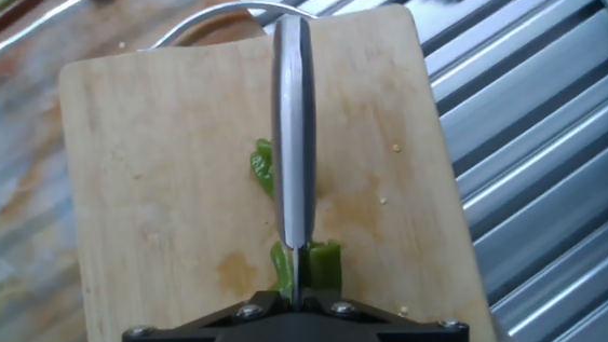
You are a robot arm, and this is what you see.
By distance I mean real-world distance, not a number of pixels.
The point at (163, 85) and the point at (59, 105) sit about 7 cm from each other.
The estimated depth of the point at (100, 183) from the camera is 30 cm.
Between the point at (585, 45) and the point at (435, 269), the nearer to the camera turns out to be the point at (435, 269).
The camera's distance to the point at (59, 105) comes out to 33 cm.
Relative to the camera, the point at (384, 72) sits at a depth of 32 cm.
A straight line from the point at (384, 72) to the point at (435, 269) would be 13 cm long.
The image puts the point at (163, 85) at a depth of 31 cm.
